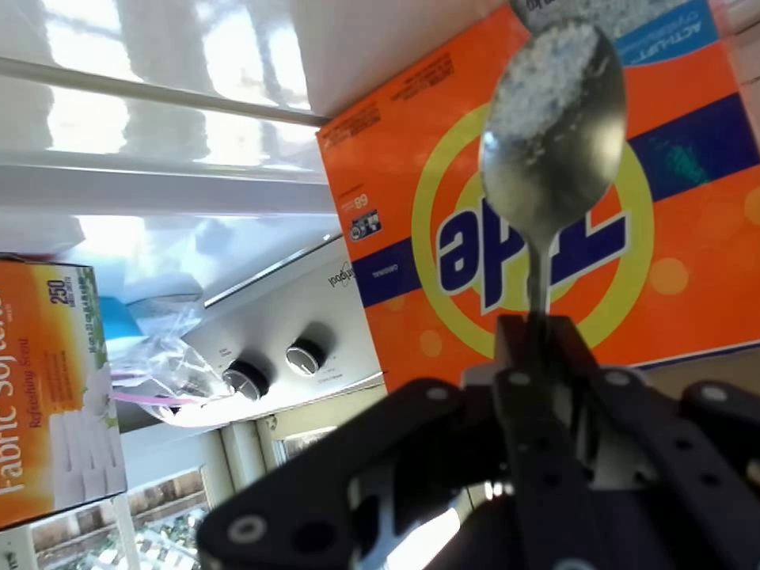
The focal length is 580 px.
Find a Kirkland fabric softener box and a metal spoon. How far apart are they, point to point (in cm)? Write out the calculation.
Kirkland fabric softener box: at (20, 396), depth: about 40.1 cm
Metal spoon: at (557, 170), depth: about 14.4 cm
Gap across the image: about 33.0 cm
Depth gap = 40.1 - 14.4 = 25.7 cm
Distance = sqrt(gap across the image^2 + depth gap^2) = sqrt(33.0^2 + 25.7^2) = 41.8 cm
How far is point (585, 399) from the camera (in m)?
0.128
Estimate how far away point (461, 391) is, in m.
0.121
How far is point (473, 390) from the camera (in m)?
0.131
